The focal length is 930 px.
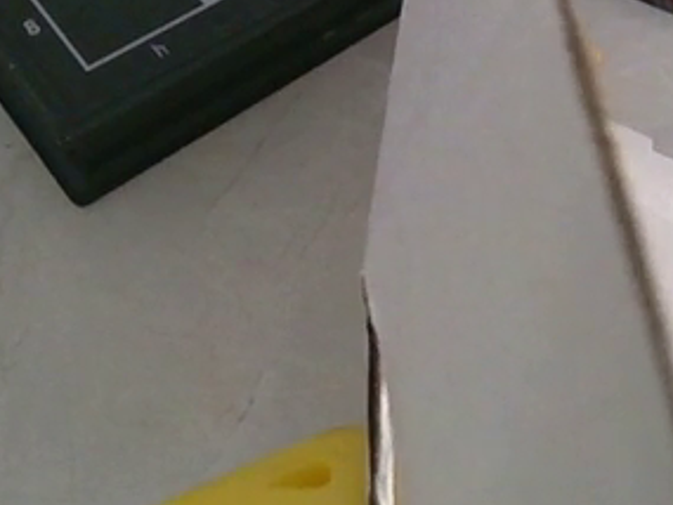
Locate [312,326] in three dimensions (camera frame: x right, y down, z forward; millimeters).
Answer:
(-7, 22, 285)

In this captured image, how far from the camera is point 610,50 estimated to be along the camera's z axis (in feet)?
1.12

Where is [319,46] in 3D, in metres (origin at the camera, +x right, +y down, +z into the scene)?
(-0.005, -0.068, 0.302)

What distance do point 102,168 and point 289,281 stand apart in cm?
6.5

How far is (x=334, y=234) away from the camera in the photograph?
0.30 metres

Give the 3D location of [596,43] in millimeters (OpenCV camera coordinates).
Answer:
(98, -79, 341)

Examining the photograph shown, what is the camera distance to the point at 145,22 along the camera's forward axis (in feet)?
0.88

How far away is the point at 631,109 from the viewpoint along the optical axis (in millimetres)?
331

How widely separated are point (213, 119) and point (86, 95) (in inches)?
1.93

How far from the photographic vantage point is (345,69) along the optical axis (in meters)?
0.32

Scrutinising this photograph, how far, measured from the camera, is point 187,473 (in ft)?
0.87

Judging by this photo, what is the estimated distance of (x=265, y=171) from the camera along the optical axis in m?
0.30

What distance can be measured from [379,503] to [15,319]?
8.56 inches

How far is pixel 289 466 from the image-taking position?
8.4 cm

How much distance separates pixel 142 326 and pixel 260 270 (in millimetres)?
39

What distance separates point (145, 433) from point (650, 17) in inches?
9.41

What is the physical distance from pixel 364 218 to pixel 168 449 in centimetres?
9.2

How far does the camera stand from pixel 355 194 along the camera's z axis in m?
0.30
